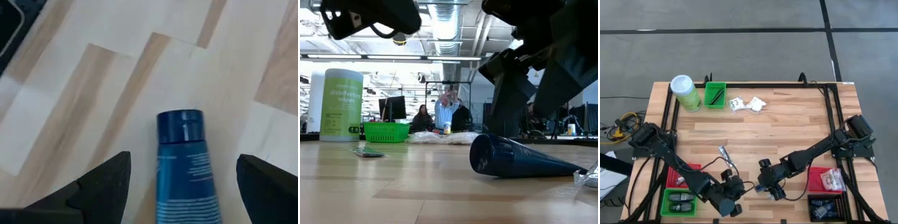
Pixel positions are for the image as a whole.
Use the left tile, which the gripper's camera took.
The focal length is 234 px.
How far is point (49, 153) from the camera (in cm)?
16.2
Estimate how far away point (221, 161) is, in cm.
15.0
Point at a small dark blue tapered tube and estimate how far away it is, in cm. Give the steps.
Position in the image: (184, 171)
Edges: (157, 179), (213, 179)
Apparent span = 213 - 157 = 56 px
Real span ≈ 3.1 cm
Distance = focal length * real span / apparent span = 234 * 3.1 / 56 = 13.0 cm
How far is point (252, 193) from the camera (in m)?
0.09
